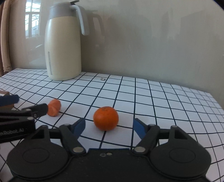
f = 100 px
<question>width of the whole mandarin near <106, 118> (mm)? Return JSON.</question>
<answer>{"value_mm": 41}</answer>
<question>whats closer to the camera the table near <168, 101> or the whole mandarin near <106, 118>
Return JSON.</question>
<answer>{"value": "whole mandarin"}</answer>
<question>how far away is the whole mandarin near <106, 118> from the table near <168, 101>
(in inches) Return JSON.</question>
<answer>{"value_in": 8.0}</answer>
